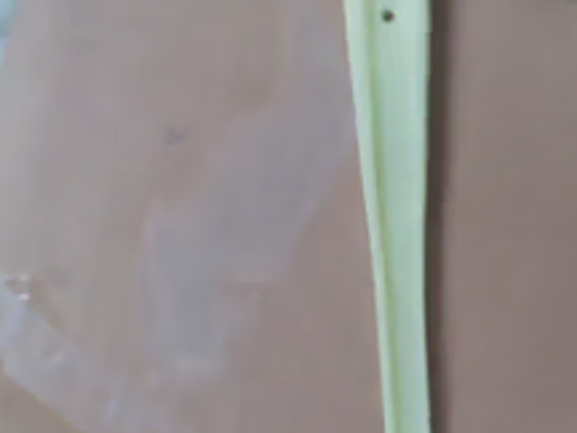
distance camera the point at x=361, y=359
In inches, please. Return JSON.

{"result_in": 13.1}

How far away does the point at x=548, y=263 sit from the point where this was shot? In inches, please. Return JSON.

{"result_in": 12.7}

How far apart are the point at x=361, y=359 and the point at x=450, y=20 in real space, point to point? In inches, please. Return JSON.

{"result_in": 3.8}

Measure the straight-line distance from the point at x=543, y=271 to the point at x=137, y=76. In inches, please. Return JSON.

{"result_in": 4.9}

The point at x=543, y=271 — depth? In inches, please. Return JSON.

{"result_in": 12.7}

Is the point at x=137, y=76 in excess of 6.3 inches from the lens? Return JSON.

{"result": true}

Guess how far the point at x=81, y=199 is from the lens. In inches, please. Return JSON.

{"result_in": 13.8}

